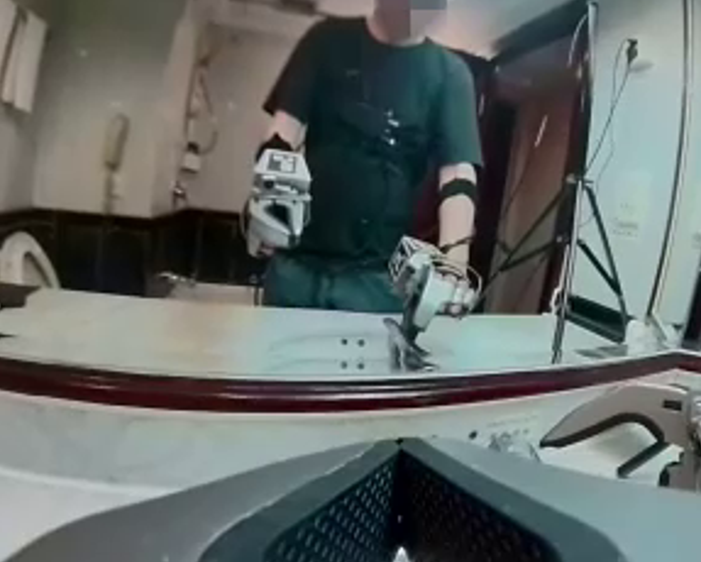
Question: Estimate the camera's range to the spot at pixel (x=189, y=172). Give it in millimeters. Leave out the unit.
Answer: 2023

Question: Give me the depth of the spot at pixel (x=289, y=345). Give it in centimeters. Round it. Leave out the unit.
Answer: 75

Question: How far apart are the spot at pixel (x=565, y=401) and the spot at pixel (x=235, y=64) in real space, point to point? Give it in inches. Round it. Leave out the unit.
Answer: 90

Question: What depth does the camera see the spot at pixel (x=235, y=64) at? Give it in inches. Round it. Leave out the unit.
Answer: 76

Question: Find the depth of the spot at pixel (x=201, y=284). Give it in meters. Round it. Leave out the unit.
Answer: 2.20

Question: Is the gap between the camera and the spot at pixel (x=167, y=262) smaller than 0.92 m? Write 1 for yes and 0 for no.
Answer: 0

